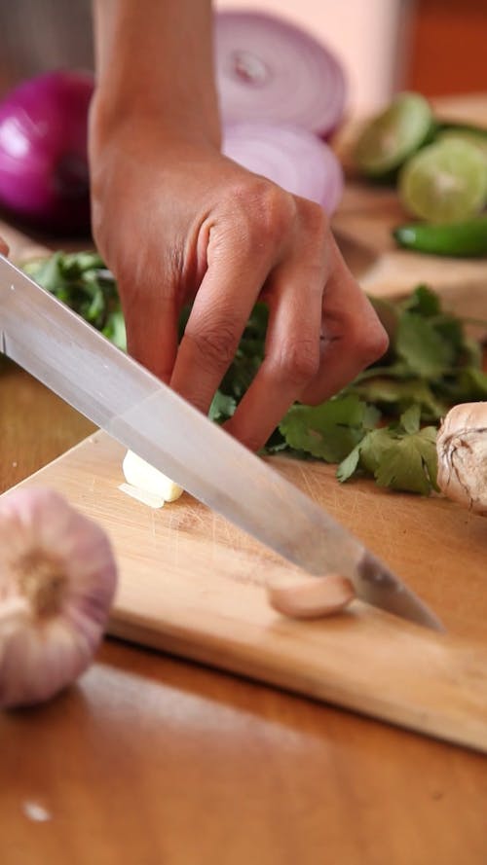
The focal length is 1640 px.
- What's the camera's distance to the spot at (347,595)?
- About 46.9cm.
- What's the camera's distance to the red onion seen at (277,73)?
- About 84.7cm.
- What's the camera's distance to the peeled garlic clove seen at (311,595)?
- About 46.9cm.
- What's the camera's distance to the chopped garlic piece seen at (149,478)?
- About 51.8cm.
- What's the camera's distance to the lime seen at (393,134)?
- About 80.1cm.
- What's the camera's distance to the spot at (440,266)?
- About 69.1cm.
